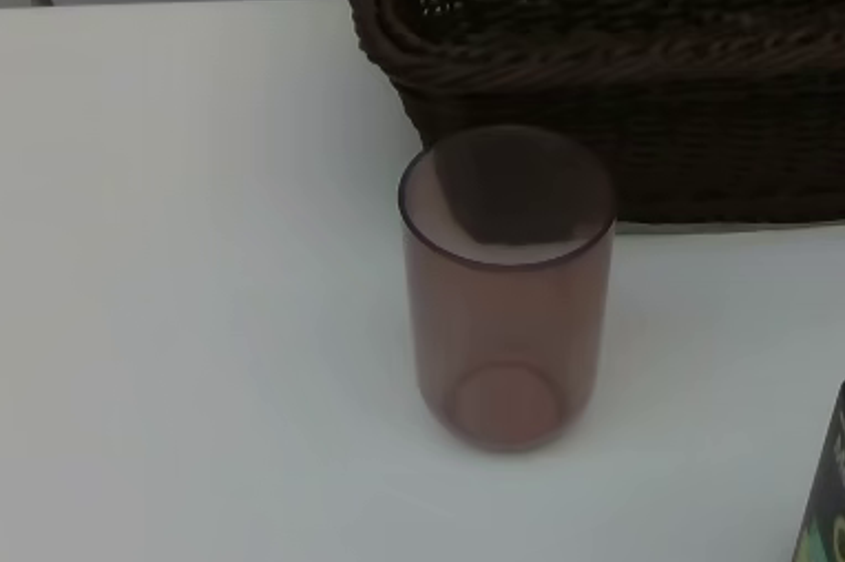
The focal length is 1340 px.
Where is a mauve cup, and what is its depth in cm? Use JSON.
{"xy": [509, 206], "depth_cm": 43.8}
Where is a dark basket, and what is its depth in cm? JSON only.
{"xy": [764, 56], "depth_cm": 46.3}
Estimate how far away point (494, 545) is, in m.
0.447
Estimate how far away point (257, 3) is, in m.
0.639
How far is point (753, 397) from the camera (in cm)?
49.4
